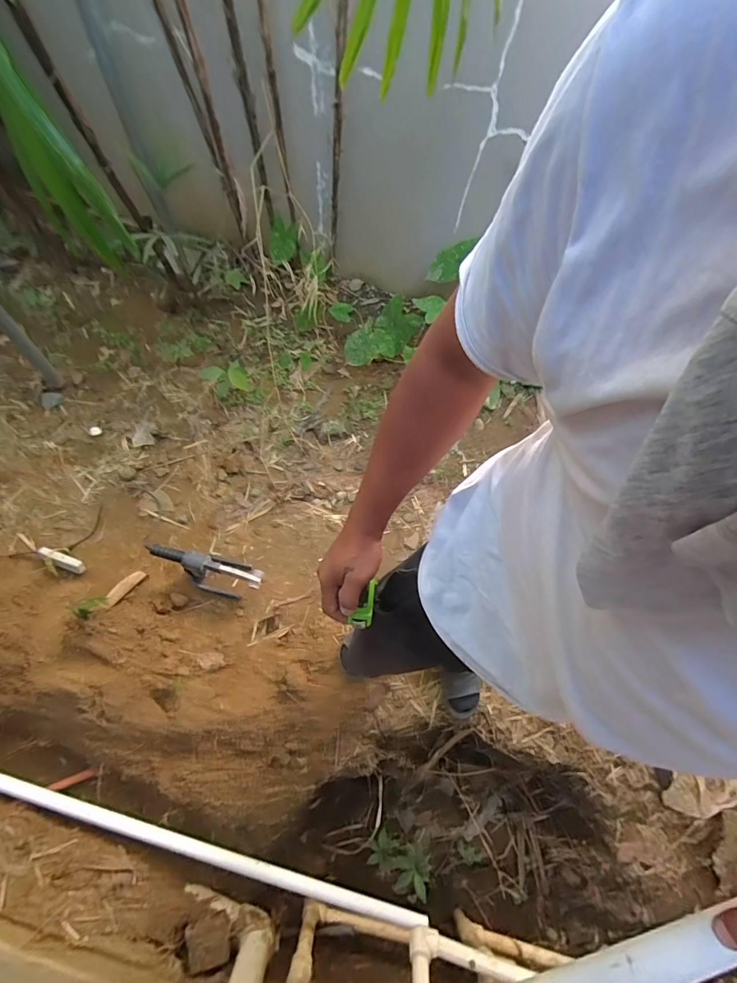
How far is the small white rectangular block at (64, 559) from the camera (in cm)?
129.3
